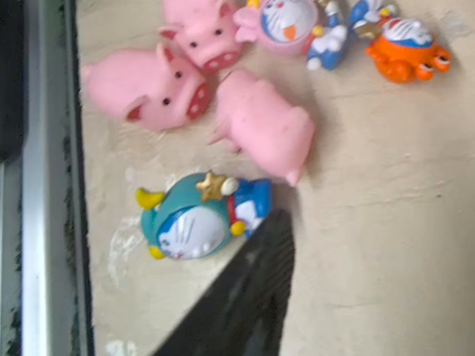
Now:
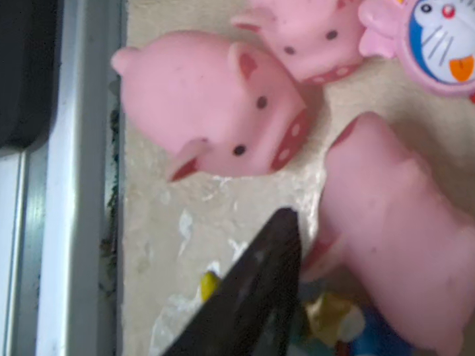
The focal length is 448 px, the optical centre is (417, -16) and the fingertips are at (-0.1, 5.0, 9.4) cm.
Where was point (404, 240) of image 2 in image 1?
[260, 110]
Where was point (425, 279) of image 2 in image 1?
[272, 129]
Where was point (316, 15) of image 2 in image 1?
[208, 20]
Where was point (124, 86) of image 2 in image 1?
[88, 84]
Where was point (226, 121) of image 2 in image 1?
[157, 84]
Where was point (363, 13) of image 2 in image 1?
[236, 18]
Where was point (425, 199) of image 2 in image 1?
[271, 93]
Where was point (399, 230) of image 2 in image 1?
[257, 106]
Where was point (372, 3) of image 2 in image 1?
[241, 12]
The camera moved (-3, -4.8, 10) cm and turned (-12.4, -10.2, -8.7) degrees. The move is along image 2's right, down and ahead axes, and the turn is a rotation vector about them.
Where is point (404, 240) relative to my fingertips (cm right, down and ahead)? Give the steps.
Same point in image 1: (260, 110)
Lens distortion: small
Corrected for the turn = (260, 110) rotated by (12.4, 10.2, 8.7) degrees = (340, -11)
Parallax in y = -11 - 240 = -251 px
Pixels from centre = -11 - (-16) = 5 px
Depth = (focal length · move down - pixels from centre · move ahead) / parallax = (448 · (-4.8) - 5 · 10) / (-251) = (-2150.4 - 50) / (-251) = -2200.4 / (-251) = 8.8 cm
Right of the camera ≈ -0.3 cm
Down from the camera ≈ 4.7 cm
From the fingertips = (right, down, depth) - fingertips = (-0.3, 4.7, 8.8) - (-0.1, 5.0, 9.4) = (-0.2, -0.3, -0.6) cm
Would closing now pinch that exact spot? yes
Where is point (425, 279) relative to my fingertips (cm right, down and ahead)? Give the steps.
Same point in image 1: (272, 129)
Lens distortion: small
Corrected for the turn = (272, 129) rotated by (12.4, 10.2, 8.7) degrees = (349, 8)
Parallax in y = 8 - 279 = -271 px
Pixels from centre = 8 - (-16) = 24 px
Depth = (focal length · move down - pixels from centre · move ahead) / parallax = (448 · (-4.8) - 24 · 10) / (-271) = (-2150.4 - 240) / (-271) = -2390.4 / (-271) = 8.8 cm
Right of the camera ≈ 0.2 cm
Down from the camera ≈ 5.5 cm
From the fingertips = (right, down, depth) - fingertips = (0.2, 5.5, 8.8) - (-0.1, 5.0, 9.4) = (0.3, 0.5, -0.6) cm
Would closing now pinch that exact spot? yes
